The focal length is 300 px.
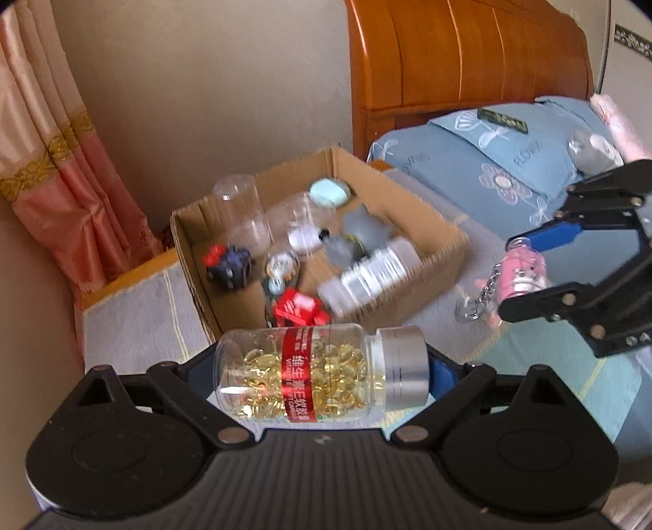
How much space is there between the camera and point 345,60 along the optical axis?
78.6cm

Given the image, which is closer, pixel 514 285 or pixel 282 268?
pixel 514 285

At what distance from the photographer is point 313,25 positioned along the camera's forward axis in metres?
0.664

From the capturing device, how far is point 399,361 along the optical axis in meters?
0.111

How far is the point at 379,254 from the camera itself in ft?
0.856

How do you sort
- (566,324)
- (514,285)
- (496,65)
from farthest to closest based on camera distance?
(496,65) → (566,324) → (514,285)

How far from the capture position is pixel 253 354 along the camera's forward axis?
11.7 cm

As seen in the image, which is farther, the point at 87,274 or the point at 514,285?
the point at 87,274

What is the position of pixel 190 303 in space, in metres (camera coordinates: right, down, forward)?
(-0.158, 0.035, 0.338)

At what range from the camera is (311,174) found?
1.396 ft

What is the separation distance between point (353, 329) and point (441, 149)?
30.27 inches

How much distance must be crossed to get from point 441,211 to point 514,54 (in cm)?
101.8

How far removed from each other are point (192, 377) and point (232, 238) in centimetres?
26.3

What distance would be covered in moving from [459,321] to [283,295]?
186 millimetres

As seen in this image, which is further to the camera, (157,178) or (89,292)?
(157,178)

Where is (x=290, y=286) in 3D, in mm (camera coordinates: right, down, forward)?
(-33, 13, 316)

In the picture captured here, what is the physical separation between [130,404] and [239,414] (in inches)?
2.22

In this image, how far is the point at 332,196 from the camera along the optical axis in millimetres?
403

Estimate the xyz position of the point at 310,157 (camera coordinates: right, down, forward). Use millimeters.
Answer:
(-17, -163, 406)

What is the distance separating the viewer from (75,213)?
446 millimetres

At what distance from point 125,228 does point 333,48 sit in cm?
77.9

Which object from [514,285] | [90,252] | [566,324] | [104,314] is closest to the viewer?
[514,285]

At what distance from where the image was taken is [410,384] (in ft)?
0.356
